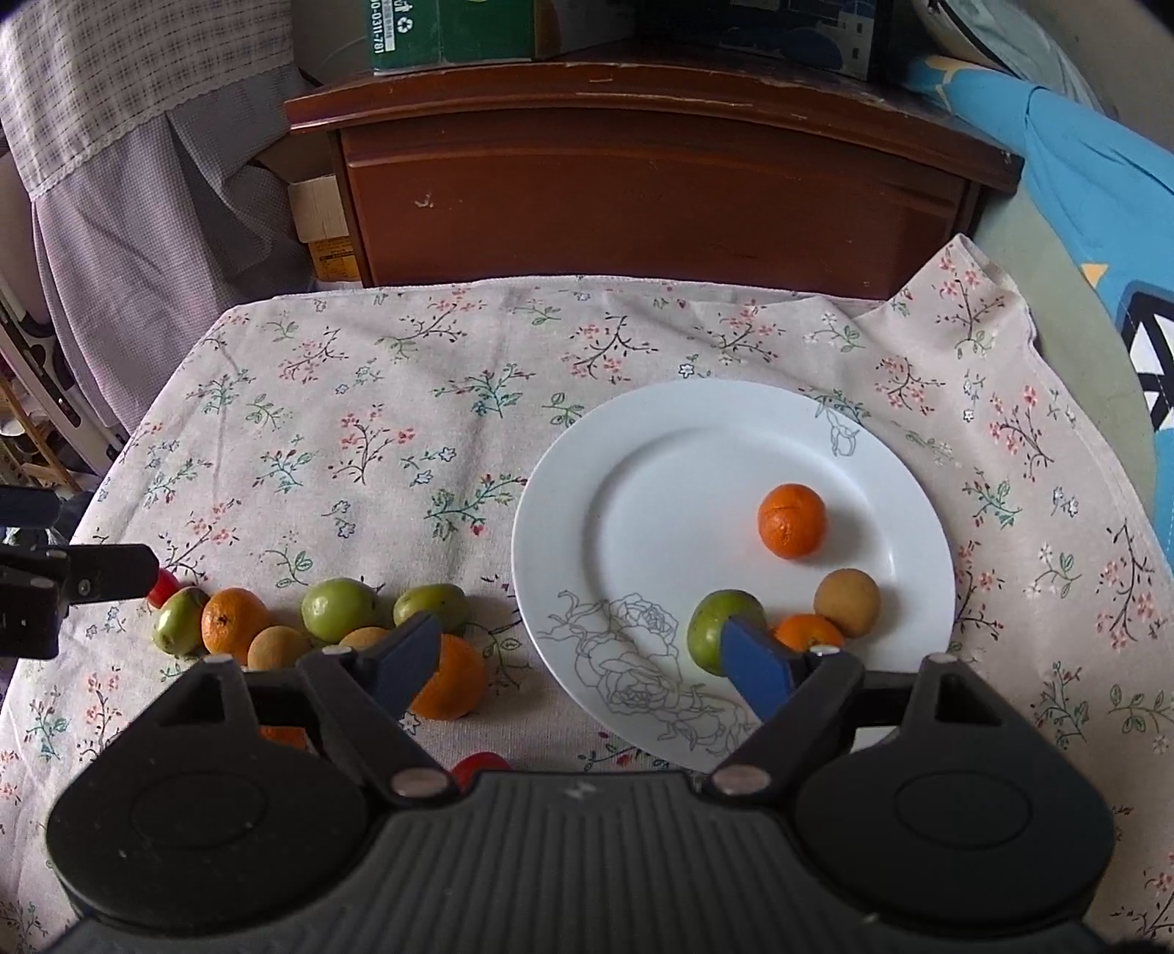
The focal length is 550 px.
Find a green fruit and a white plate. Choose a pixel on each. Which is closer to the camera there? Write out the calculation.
Green fruit: at (698, 637), depth ≈ 19.1 cm
White plate: at (637, 511), depth ≈ 25.1 cm
Comparison: 19.1 < 25.1
Answer: green fruit
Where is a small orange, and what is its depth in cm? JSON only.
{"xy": [792, 514], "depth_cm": 22.0}
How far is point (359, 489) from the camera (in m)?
0.268
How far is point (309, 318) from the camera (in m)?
0.366
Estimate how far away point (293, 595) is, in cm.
23.0
